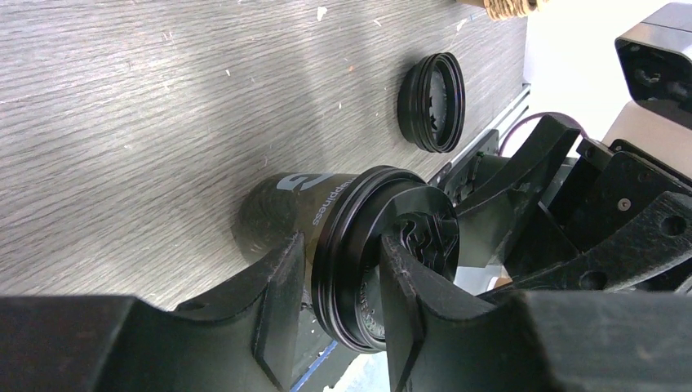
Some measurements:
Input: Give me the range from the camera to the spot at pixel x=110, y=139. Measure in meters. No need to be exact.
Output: The z-distance from the camera to the spot at pixel x=110, y=139 is 0.15 m.
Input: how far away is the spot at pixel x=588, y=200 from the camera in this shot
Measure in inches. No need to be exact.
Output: From the lens, the spot at pixel x=588, y=200 is about 7 in away.
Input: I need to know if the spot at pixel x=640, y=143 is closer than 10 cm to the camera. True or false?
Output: False.
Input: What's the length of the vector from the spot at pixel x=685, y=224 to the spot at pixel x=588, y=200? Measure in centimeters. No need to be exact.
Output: As the crow flies, the spot at pixel x=685, y=224 to the spot at pixel x=588, y=200 is 5 cm.
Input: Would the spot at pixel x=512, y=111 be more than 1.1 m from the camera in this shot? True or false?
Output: False.
